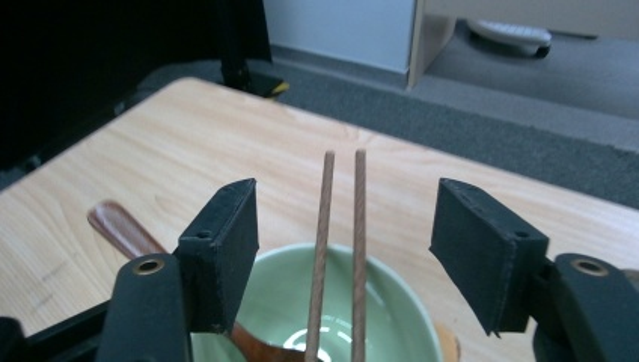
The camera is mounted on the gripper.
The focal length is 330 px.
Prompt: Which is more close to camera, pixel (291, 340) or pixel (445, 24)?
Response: pixel (291, 340)

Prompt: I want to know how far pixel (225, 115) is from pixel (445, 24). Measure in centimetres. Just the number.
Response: 152.5

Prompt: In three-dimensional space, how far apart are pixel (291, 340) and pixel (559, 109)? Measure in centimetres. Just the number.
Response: 149.9

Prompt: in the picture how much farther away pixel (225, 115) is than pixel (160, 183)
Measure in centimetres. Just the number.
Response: 7.2

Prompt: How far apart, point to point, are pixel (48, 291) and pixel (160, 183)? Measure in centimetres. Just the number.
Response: 12.6

